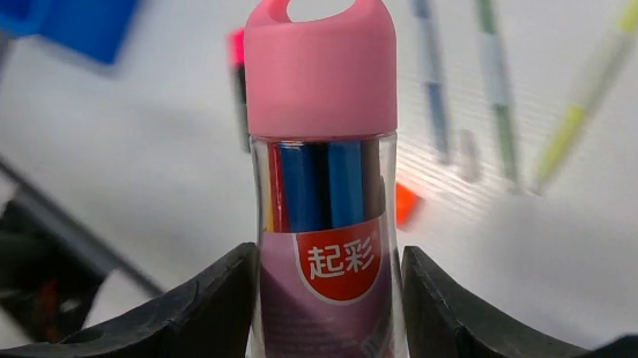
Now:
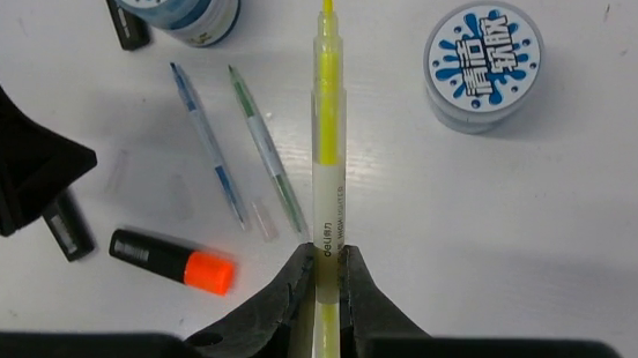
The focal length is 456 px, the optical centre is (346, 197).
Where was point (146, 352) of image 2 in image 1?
on the gripper
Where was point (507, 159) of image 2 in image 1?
out of view
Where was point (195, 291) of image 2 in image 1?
hidden
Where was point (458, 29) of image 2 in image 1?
out of view
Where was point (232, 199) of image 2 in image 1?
[440, 123]
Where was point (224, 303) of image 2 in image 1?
[393, 237]
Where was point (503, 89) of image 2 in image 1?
out of view
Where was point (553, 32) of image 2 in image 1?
out of view
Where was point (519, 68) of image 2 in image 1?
out of view
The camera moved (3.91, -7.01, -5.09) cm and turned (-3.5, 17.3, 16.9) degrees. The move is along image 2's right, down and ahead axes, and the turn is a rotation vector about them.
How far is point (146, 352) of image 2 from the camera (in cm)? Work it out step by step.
In image 1: it moves with the camera, so can't triangulate
Depth by eye ≈ 3.3 cm
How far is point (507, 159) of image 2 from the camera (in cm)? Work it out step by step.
In image 1: out of view, so can't triangulate
Depth by eye ≈ 30.7 cm
